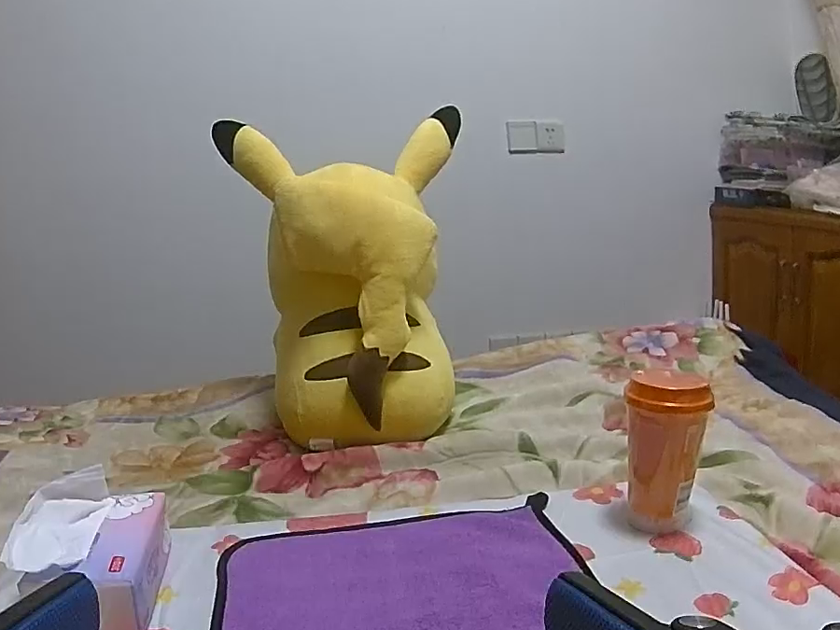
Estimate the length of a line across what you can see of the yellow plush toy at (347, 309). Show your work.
True size ≈ 35.7 cm
Endpoints: (338, 163), (356, 443)
Size in pixels = sqrt((356 - 338)^2 + (443 - 163)^2) = 281 px
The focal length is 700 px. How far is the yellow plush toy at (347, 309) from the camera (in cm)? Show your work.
Depth = focal length * true size / size in pixels = 700 * 35.7 / 281 = 88.9 cm
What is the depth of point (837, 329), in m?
1.371
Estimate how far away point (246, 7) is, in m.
1.596
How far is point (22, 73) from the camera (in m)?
1.583
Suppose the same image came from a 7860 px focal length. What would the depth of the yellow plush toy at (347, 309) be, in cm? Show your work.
Depth = focal length * true size / size in pixels = 7860 * 35.7 / 281 = 998.6 cm
